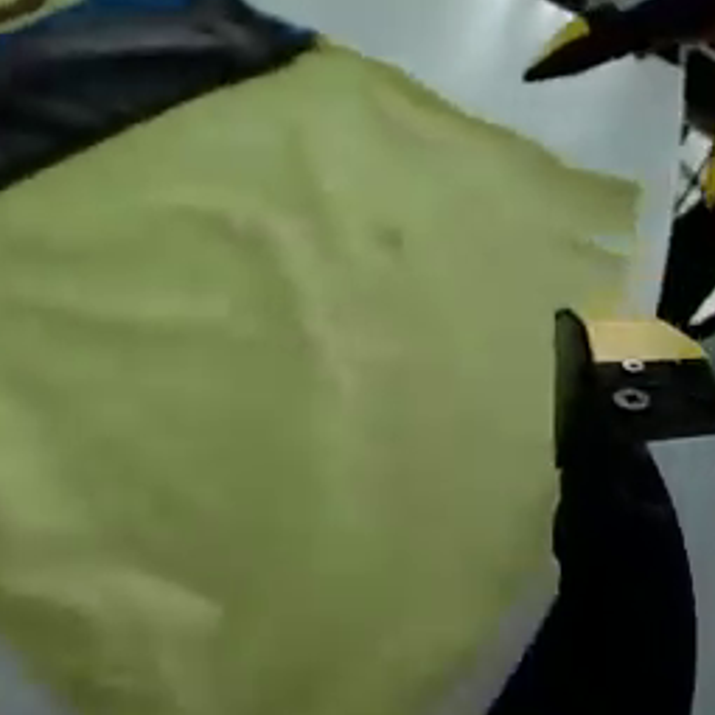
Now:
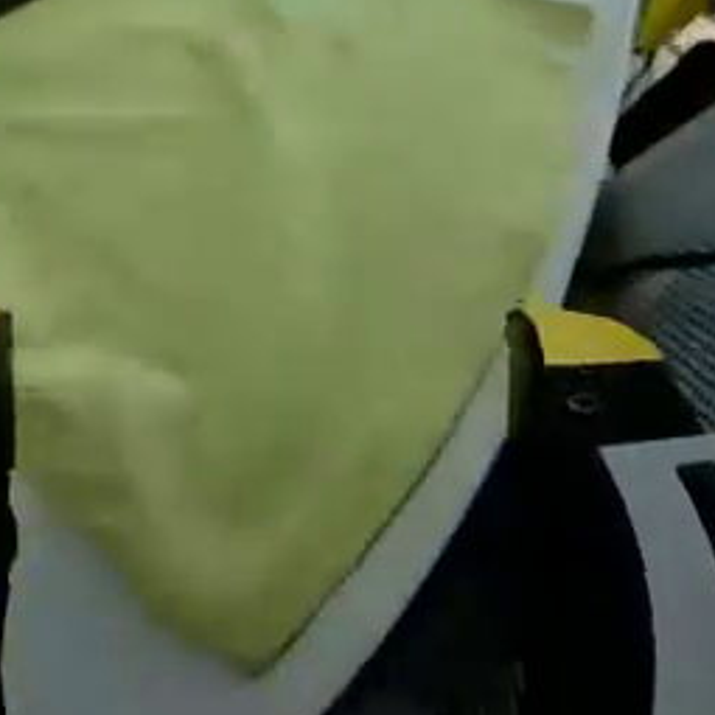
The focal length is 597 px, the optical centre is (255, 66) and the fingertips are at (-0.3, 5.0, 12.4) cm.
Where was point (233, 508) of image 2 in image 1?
out of view
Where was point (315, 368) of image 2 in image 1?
[346, 594]
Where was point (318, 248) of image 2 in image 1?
[355, 474]
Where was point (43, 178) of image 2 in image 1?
[71, 375]
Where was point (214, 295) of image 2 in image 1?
[246, 520]
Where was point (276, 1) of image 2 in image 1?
[320, 183]
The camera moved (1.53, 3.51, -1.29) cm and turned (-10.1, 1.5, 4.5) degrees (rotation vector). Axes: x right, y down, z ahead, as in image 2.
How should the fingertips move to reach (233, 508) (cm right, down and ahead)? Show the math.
Match in image 1: out of view, so can't triangulate
Estimated depth ≈ 11.3 cm
Right of the camera ≈ -0.5 cm
Down from the camera ≈ 10.5 cm
From the fingertips = (right, down, depth) - fingertips = (-0.5, 10.5, 11.3) - (-0.3, 5.0, 12.4) = (-0.2, 5.5, -1.1) cm
Between the fingers? no
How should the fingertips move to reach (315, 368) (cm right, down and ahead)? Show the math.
Match in image 1: (346, 594)
Lens distortion: too large to triangulate
Estimated depth ≈ 14.7 cm
Right of the camera ≈ 1.6 cm
Down from the camera ≈ 8.2 cm
From the fingertips = (right, down, depth) - fingertips = (1.6, 8.2, 14.7) - (-0.3, 5.0, 12.4) = (1.9, 3.2, 2.3) cm
Between the fingers? no
